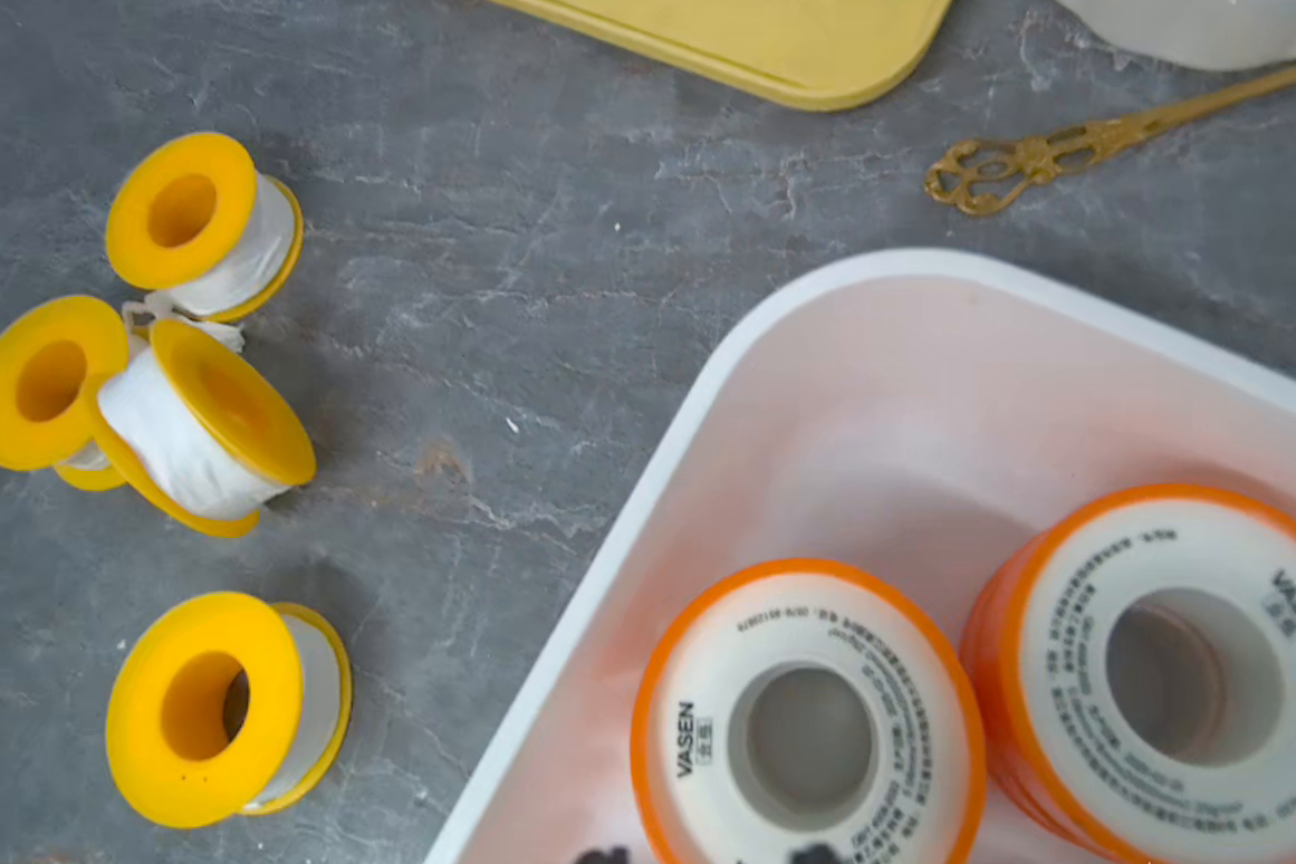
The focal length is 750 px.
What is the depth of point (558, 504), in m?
0.23
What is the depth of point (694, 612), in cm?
15.9
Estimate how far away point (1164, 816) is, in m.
0.14
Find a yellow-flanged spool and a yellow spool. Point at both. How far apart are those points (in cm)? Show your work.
Yellow-flanged spool: pixel (195, 769), depth ≈ 20.2 cm
Yellow spool: pixel (61, 351), depth ≈ 25.5 cm
Difference across the image ≈ 13.9 cm
Depth difference = 25.5 - 20.2 = 5.3 cm
Distance = sqrt(difference across the image^2 + depth difference^2) = sqrt(13.9^2 + 5.3^2) = 14.9 cm
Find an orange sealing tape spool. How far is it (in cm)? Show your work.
Location: (1178, 778)
Opposite edges: (1122, 862), (1270, 507)
Size in the image = sqrt((1270 - 1122)^2 + (862 - 507)^2) = 385 px
Real size ≈ 6.9 cm
Distance = focal length * real size / size in the image = 750 * 6.9 / 385 = 13.4 cm
